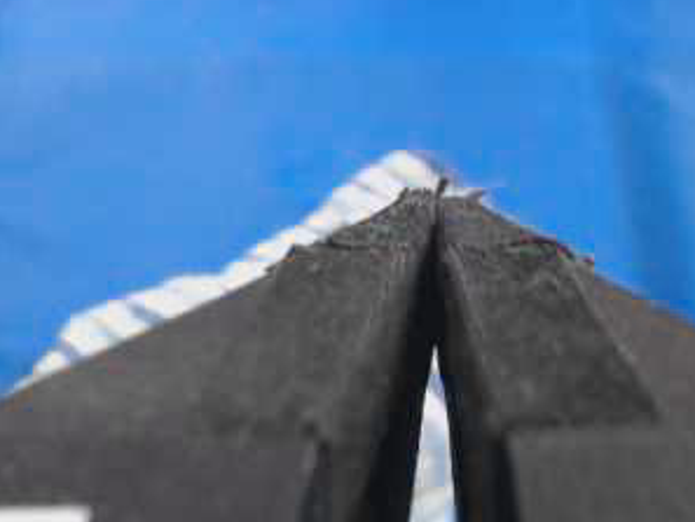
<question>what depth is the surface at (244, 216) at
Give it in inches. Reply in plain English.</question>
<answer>Roughly 19.2 inches from the viewpoint.</answer>
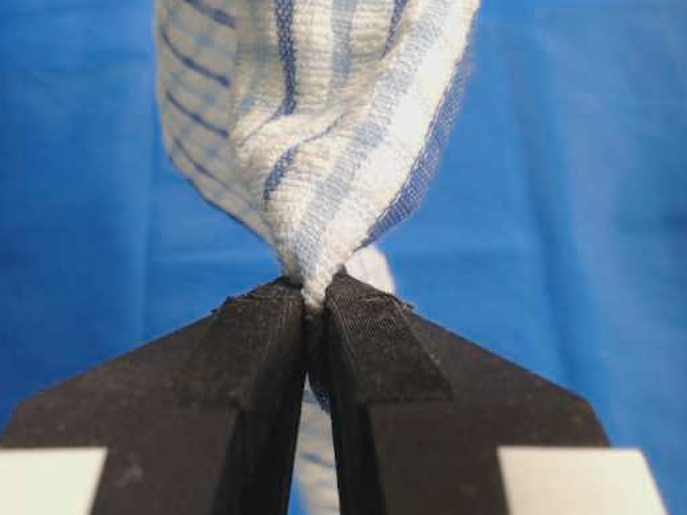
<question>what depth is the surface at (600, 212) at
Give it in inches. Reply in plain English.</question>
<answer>Roughly 24.5 inches from the viewpoint.</answer>
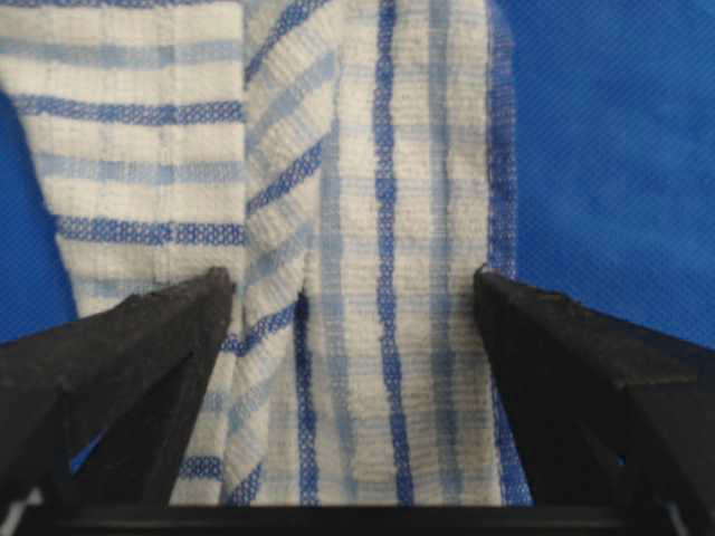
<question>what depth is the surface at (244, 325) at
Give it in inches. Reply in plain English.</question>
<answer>Roughly 6.7 inches from the viewpoint.</answer>
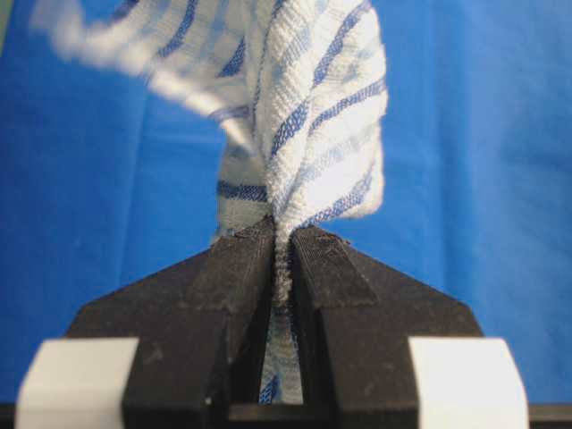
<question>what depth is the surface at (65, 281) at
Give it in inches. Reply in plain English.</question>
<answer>Roughly 19.9 inches from the viewpoint.</answer>
